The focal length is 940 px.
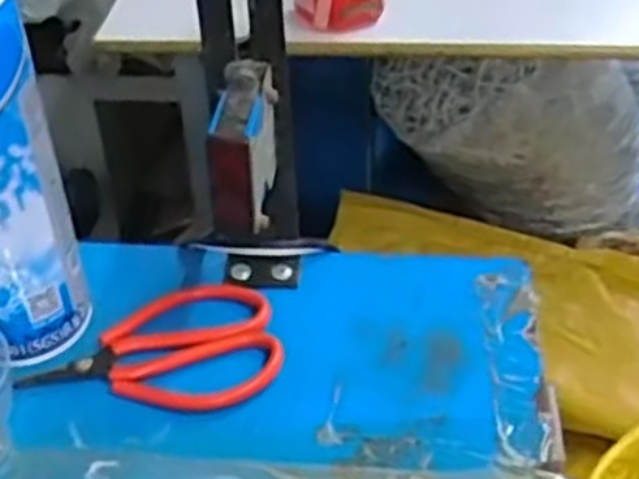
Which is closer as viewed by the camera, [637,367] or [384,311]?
[384,311]

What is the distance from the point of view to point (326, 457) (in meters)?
0.40

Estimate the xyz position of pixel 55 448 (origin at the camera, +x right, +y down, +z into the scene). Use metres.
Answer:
(-0.115, 0.091, 0.407)

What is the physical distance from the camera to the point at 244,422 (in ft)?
1.36

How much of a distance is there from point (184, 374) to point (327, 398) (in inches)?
2.65

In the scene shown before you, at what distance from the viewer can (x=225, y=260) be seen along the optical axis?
49.3 cm

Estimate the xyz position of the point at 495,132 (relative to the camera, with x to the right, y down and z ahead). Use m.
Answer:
(0.243, -0.149, 1.310)

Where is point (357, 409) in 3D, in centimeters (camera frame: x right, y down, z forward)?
(1.6, 7.5, 42.1)

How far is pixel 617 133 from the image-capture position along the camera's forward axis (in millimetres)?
1377

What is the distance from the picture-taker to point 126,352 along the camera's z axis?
444mm

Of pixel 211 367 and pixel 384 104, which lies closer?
pixel 211 367

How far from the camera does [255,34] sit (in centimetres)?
41.2

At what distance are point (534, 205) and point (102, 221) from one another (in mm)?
724

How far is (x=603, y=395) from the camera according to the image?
1208 millimetres

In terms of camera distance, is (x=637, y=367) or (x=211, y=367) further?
(x=637, y=367)

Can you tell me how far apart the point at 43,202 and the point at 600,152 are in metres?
1.14

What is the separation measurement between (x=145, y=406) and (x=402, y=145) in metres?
1.08

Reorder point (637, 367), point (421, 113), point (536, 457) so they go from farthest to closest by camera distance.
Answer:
point (421, 113), point (637, 367), point (536, 457)

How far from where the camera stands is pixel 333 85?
136.5 cm

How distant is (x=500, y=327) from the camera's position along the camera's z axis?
458mm

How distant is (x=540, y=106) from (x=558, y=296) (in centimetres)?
26.4

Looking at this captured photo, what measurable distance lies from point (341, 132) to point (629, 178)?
0.50m

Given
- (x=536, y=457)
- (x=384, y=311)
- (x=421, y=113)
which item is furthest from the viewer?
(x=421, y=113)
